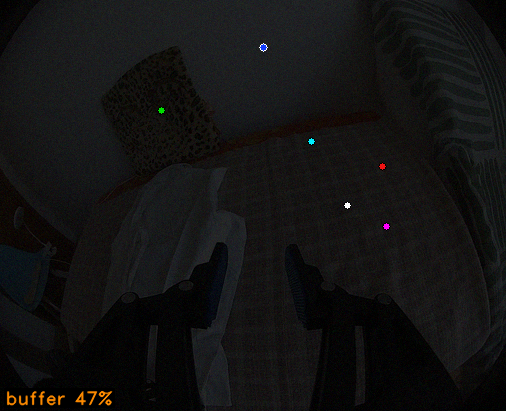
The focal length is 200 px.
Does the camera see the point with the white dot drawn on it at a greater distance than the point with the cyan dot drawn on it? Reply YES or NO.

NO

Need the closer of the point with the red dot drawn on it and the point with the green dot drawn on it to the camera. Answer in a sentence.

Of the point with the green dot drawn on it and the point with the red dot drawn on it, the one nearer the lens is the point with the red dot drawn on it.

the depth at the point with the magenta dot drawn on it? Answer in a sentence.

The range from the camera to the point with the magenta dot drawn on it is 25.3 cm.

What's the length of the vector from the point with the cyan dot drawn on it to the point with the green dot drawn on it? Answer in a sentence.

distance from the point with the cyan dot drawn on it to the point with the green dot drawn on it is roughly 43.7 cm

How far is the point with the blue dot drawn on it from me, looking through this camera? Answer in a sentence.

The distance between the camera and the point with the blue dot drawn on it comes out to 41.1 cm.

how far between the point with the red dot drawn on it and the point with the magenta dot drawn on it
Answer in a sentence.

The point with the red dot drawn on it and the point with the magenta dot drawn on it are 14.1 cm apart.

